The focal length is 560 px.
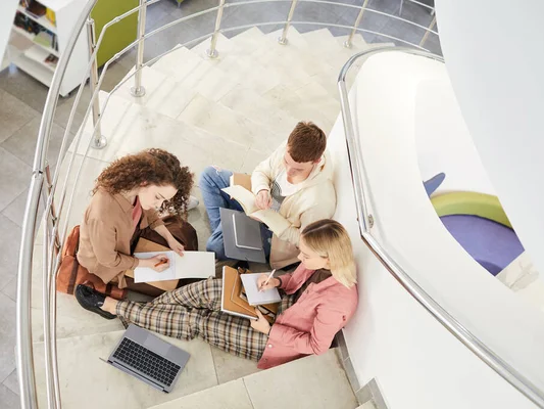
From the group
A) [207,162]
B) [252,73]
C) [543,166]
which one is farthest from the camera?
[252,73]

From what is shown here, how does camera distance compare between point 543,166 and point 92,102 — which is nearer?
point 543,166

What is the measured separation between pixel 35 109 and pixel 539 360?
471 cm

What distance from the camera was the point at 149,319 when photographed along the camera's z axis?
2922 millimetres

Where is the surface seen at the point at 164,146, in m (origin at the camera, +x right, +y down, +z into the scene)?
(-0.73, -0.39, 3.85)

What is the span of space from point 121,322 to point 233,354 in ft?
2.07

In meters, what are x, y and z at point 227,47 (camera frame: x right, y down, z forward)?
(-0.39, -1.37, 4.95)

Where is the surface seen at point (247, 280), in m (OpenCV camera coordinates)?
(-0.13, 0.41, 3.04)

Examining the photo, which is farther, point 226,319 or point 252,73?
point 252,73

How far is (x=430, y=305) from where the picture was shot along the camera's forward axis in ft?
6.84

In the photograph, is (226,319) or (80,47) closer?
(226,319)

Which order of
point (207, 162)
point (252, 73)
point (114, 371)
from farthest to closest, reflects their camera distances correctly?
point (252, 73)
point (207, 162)
point (114, 371)

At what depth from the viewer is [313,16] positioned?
6.92m

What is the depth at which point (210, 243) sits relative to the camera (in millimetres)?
3440

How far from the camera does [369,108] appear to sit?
291 centimetres

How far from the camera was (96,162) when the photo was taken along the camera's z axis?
3614 mm

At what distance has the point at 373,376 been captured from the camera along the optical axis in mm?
2778

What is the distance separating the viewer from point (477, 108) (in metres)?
1.99

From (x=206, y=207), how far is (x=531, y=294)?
8.64 feet

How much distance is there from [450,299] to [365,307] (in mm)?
605

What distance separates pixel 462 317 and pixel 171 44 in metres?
4.88

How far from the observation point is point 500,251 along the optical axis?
4421mm

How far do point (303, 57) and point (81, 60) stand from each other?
211 centimetres
